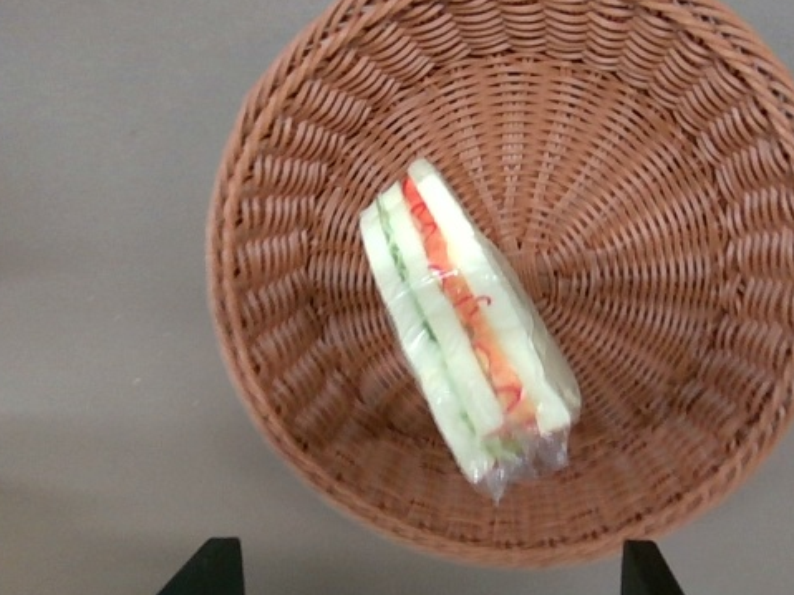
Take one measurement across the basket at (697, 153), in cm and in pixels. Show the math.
True span ≈ 28.8 cm
Opposite edges: (303, 475), (749, 29)
Span in pixels = √((749 - 303)² + (475 - 29)²) = 631 px
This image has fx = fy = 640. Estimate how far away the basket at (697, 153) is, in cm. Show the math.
Distance from the camera = focal length × true span / span in pixels = 640 × 28.8 / 631 = 29.2 cm
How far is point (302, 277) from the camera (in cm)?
33.9
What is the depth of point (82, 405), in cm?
38.1
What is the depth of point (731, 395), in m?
0.327
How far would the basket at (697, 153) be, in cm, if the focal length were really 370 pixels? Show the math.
Distance from the camera = focal length × true span / span in pixels = 370 × 28.8 / 631 = 16.9 cm
